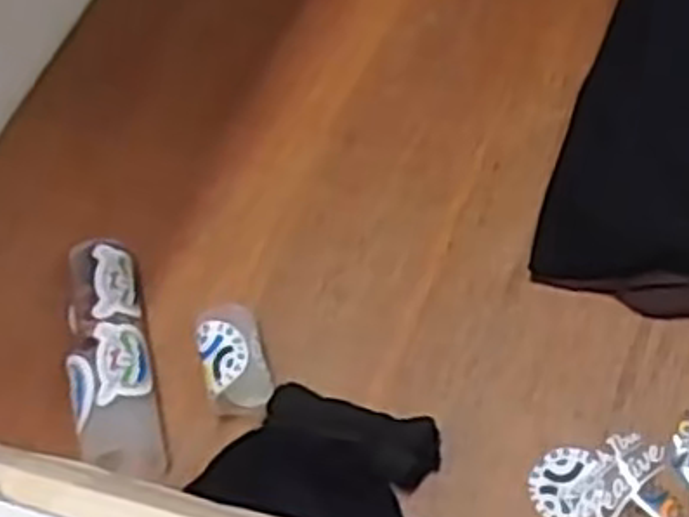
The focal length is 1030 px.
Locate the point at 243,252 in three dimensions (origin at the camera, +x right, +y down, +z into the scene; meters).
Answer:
(-0.077, -0.005, 0.931)

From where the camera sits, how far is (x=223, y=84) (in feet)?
3.260

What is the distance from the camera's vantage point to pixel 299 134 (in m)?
0.967

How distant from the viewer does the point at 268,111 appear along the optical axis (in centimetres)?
98.4

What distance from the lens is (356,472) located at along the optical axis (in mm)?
755

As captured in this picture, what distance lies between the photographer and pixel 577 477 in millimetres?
739

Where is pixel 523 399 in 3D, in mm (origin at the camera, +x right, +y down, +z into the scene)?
(136, 109, 785)

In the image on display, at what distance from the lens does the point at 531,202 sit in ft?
2.846

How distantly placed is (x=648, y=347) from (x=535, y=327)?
0.092 meters

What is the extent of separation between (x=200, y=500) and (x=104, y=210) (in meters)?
0.384

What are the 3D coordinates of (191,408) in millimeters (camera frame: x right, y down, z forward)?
(-107, 114, 845)

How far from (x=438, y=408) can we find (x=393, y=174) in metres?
0.230

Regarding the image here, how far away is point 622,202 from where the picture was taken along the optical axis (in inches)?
33.01

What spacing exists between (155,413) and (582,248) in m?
0.342

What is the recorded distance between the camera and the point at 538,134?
0.902m

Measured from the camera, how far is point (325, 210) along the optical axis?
92.9 cm

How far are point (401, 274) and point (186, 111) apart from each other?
10.05 inches
